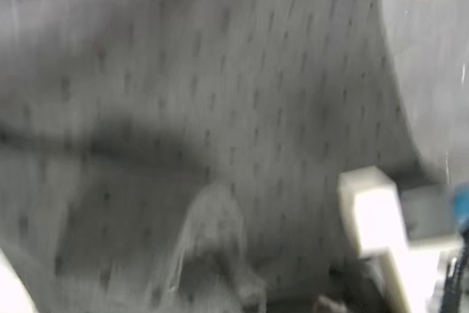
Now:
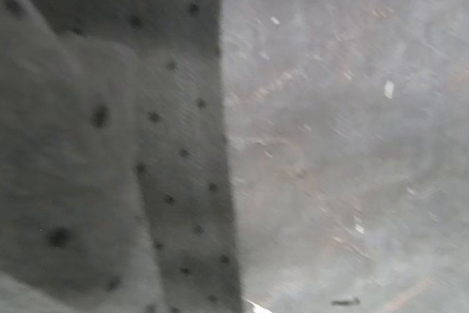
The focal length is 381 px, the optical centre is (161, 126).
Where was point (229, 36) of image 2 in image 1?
[384, 18]
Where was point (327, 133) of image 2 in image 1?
[429, 94]
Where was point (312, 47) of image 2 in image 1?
[423, 33]
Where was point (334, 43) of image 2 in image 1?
[434, 33]
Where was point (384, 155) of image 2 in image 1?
[461, 119]
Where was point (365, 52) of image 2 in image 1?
[451, 42]
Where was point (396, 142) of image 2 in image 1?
[468, 110]
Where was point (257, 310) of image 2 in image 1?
hidden
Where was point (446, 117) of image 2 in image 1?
out of view
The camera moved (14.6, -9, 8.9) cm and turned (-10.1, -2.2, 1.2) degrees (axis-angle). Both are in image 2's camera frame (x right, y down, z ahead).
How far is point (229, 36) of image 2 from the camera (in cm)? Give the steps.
Match in image 1: (384, 18)
Lens distortion: small, but non-square pixels can throw off triangulation
Estimated depth ≈ 17.5 cm
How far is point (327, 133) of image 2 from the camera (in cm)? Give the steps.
Match in image 1: (429, 94)
Lens distortion: small
Corrected for the turn = (429, 94) rotated by (10.1, 2.2, -1.2) degrees = (459, 16)
Disparity in x = 459 - 327 = 132 px
Pixels from centre = 459 - 161 = 298 px
Depth = (focal length × move right - pixels from centre × move ahead) / disparity = (381 × 14.6 - 298 × 8.9) / 132 = (5562.6 - 2652.2) / 132 = 2910.4 / 132 = 22.0 cm
